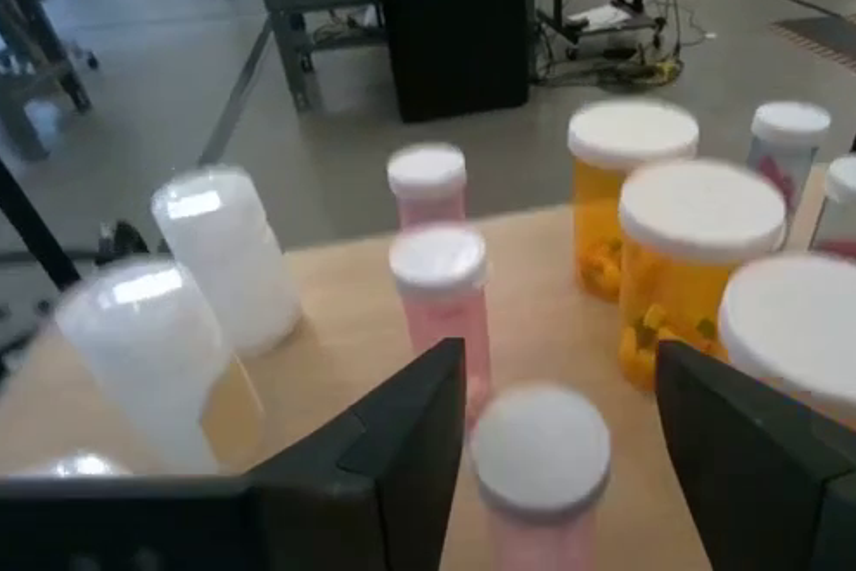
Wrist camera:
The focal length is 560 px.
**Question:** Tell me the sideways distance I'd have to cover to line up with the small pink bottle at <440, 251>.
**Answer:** 0.030 metres left

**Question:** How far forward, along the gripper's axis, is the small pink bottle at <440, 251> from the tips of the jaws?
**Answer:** 0.050 metres

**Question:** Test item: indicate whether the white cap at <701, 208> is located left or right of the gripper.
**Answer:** right

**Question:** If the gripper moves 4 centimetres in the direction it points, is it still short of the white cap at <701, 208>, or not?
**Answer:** yes

